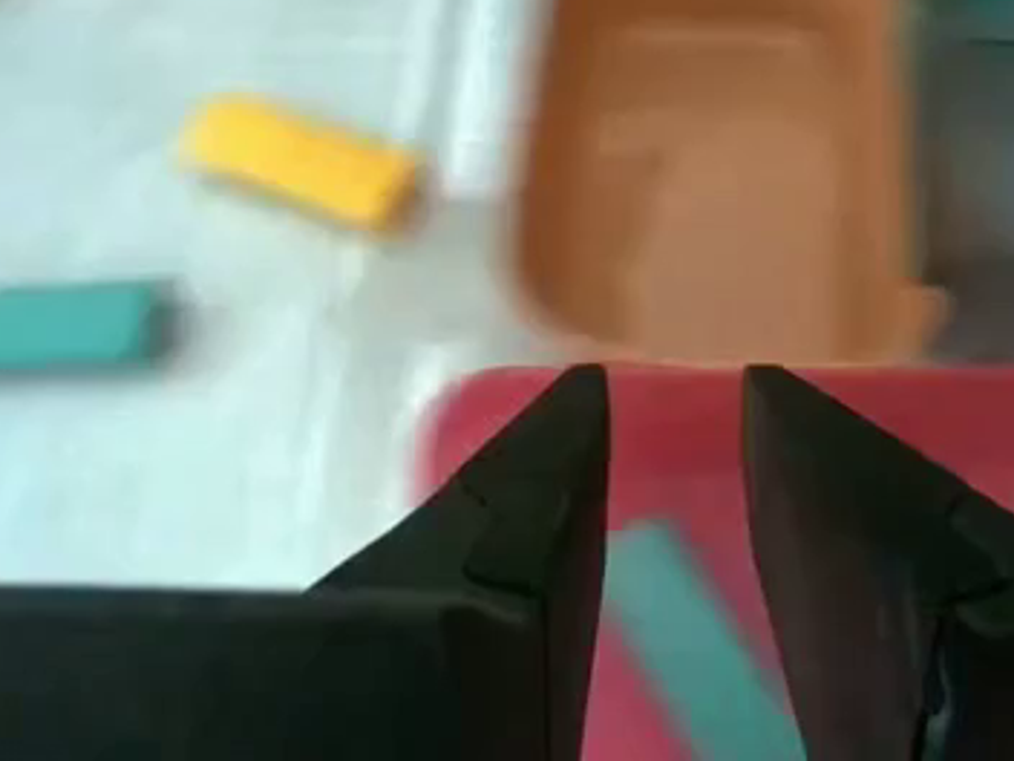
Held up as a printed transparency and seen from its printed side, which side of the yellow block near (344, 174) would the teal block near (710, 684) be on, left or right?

Right

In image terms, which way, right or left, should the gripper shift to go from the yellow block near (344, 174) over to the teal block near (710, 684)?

Right

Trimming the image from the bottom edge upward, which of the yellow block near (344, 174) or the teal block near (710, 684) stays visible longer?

The yellow block

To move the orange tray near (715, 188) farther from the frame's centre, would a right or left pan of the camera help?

Left

